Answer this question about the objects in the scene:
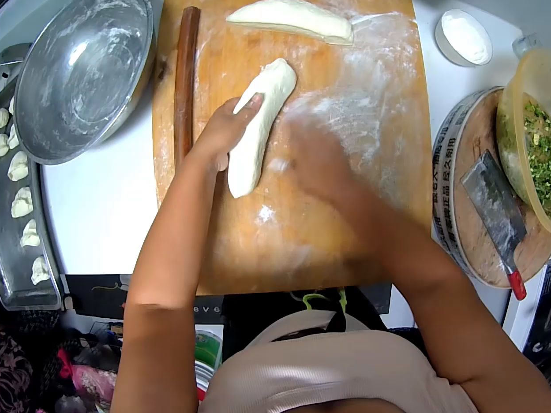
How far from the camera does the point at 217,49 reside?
420mm

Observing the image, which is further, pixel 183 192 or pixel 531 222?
pixel 531 222

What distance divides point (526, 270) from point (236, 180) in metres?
0.651

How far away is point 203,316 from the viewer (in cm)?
134.3

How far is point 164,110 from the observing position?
432 millimetres

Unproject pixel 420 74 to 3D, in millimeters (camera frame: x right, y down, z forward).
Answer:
(264, -259, 418)

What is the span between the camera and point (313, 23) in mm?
375

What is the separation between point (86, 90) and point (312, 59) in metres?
0.468

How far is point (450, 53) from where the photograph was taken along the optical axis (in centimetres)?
38.9

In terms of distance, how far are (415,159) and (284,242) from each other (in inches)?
11.09

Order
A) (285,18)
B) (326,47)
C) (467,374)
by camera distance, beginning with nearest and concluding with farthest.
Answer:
(467,374)
(285,18)
(326,47)

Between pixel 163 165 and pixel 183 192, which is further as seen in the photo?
pixel 163 165

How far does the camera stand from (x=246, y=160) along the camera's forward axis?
381 millimetres

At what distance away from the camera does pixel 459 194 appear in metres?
0.386

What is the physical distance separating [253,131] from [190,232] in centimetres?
16.2

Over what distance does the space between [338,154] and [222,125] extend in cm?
18.0

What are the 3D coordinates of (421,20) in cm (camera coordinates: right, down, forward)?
(29.2, -41.4, 42.1)

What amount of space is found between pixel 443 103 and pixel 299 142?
0.316 meters

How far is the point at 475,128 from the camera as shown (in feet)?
1.224

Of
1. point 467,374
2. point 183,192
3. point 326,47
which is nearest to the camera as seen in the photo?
point 467,374

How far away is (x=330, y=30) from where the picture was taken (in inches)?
14.92

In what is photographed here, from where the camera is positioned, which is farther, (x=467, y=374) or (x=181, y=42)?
(x=181, y=42)

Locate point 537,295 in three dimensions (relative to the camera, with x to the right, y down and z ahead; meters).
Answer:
(0.807, 0.257, 0.513)
